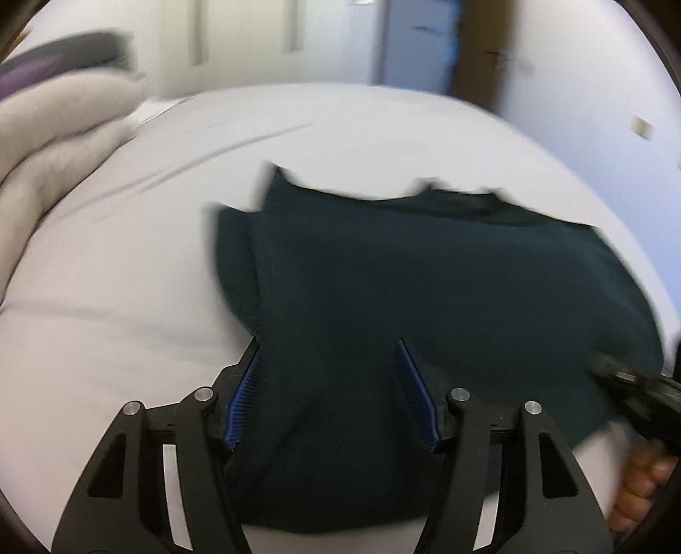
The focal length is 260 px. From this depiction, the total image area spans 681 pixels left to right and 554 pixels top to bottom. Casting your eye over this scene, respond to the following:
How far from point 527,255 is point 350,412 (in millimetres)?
220

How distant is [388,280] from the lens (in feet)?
0.594

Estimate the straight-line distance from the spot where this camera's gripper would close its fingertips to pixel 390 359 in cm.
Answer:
3.2

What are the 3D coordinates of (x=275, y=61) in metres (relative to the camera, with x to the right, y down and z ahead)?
(-0.496, -1.792, 1.593)

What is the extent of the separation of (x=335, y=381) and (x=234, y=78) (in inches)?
97.55

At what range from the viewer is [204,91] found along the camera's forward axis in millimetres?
1678

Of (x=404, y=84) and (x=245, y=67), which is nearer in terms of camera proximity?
(x=245, y=67)

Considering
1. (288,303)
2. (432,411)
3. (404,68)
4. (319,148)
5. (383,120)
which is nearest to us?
(432,411)

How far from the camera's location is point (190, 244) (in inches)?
8.66

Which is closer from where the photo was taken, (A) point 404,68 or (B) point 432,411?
(B) point 432,411

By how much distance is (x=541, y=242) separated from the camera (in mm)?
224

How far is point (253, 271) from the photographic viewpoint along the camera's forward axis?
0.173 m

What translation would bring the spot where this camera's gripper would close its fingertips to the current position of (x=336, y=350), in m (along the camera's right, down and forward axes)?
(0.000, 0.003, 0.008)

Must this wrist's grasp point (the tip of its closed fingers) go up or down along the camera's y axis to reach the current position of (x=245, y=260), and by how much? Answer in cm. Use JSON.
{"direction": "up", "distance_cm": 4.9}

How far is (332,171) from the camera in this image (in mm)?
316

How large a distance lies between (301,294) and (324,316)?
2.0 centimetres

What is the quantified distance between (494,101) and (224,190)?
243.3 cm

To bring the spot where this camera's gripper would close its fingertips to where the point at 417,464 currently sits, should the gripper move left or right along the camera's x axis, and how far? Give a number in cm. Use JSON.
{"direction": "right", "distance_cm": 3.8}

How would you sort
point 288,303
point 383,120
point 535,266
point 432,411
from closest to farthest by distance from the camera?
point 432,411
point 288,303
point 535,266
point 383,120

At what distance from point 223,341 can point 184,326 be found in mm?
35

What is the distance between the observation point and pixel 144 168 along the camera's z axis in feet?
1.151

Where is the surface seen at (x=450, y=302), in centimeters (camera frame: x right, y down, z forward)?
(7.9, 1.6, 17.2)

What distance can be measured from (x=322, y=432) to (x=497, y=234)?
0.773 ft

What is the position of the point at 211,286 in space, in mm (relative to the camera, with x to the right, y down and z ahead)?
(-95, 5, 187)

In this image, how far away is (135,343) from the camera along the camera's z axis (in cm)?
15.0

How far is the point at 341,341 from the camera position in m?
0.142

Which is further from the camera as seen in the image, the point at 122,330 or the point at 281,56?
the point at 281,56
